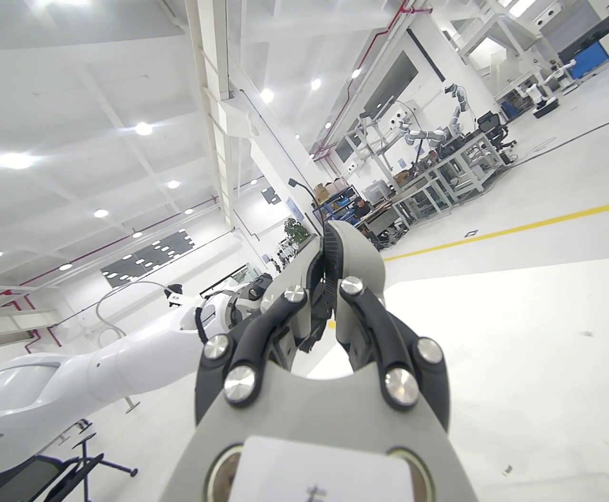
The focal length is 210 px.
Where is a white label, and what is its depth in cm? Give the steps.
Pixel: (323, 475)
Edge pixels: (237, 469), (409, 469)
Size in pixels = 409 - 237 = 172 px
Physical size: about 3.6 cm
Distance = focal length * physical size / size in pixels = 210 * 3.6 / 172 = 4.4 cm
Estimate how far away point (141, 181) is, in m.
4.171
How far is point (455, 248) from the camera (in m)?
2.410
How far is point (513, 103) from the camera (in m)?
4.734
